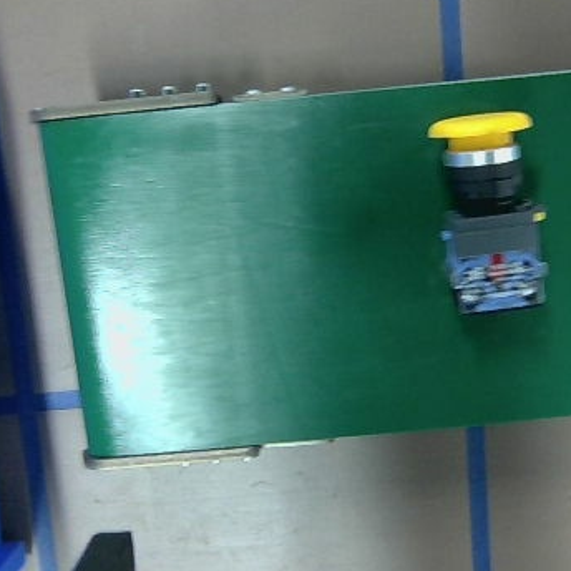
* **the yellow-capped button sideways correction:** 5.6 centimetres to the right.
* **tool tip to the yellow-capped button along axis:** 16.8 centimetres.
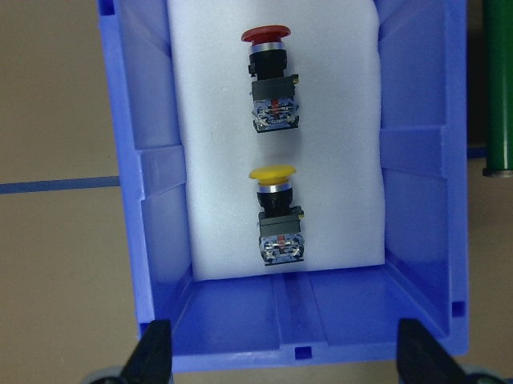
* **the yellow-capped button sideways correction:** 0.2 centimetres to the left.
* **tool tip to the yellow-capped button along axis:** 13.4 centimetres.
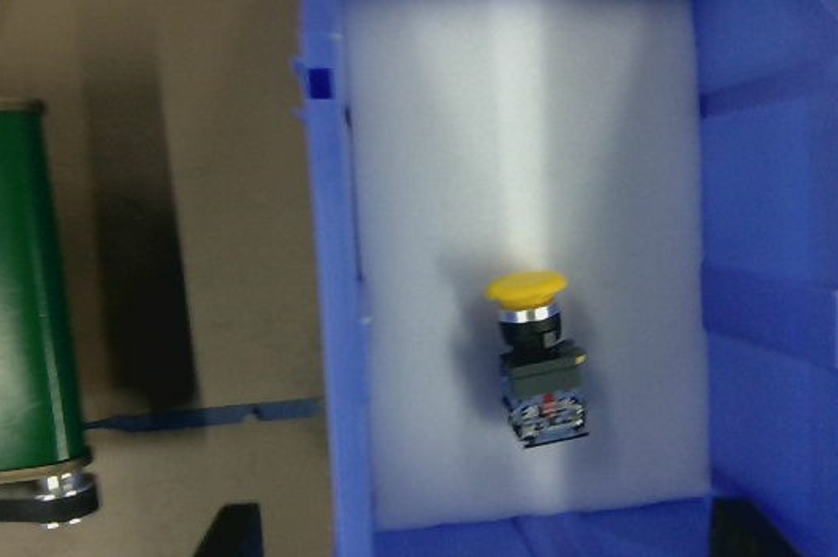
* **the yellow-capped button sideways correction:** 3.1 centimetres to the right.
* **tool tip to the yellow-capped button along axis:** 18.0 centimetres.
